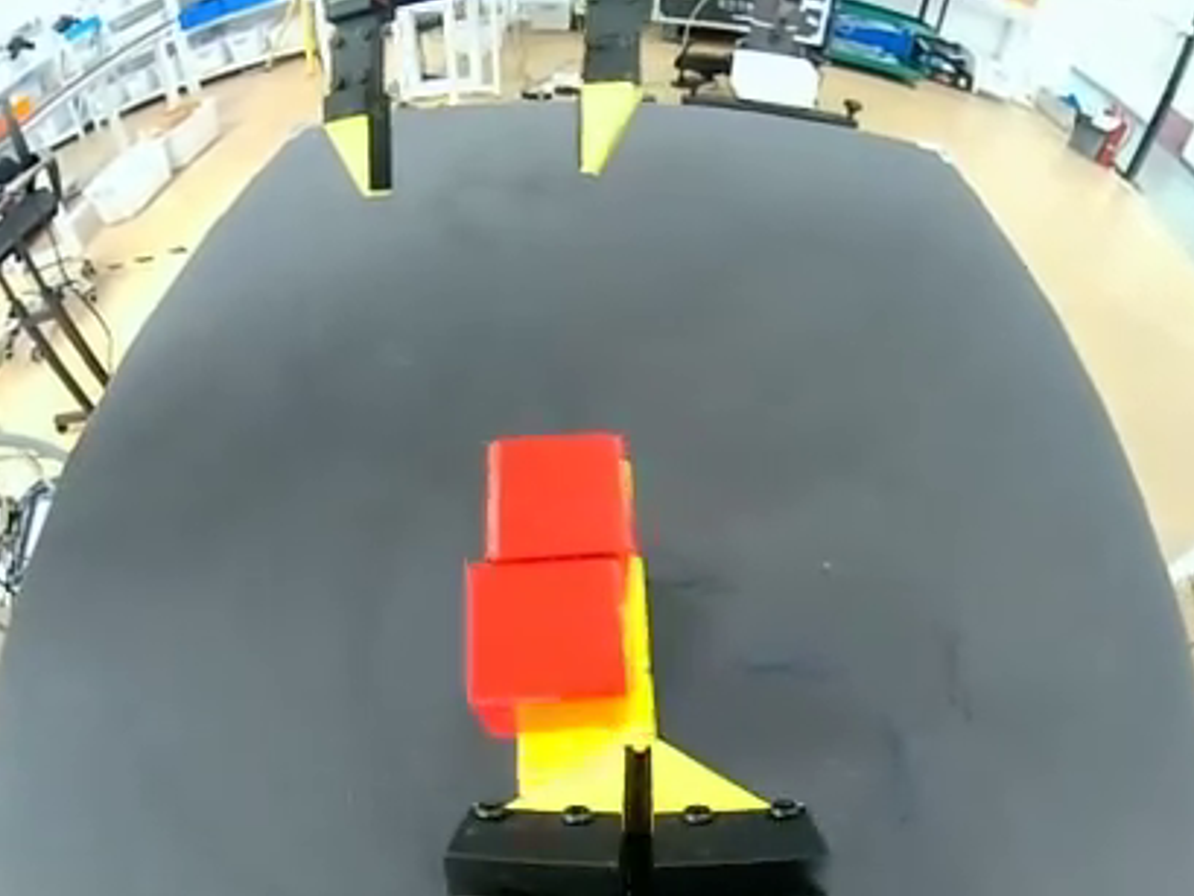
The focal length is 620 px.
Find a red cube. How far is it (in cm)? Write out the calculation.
Position in the image: (556, 485)
Opposite edges: (490, 499), (630, 495)
Size in pixels = sqrt((630 - 490)^2 + (499 - 495)^2) = 140 px
Actual size: about 3.0 cm
Distance from the camera = focal length * actual size / size in pixels = 620 * 3.0 / 140 = 13.3 cm
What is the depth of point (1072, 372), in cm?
35.4
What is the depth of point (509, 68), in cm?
239.1
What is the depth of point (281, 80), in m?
2.443
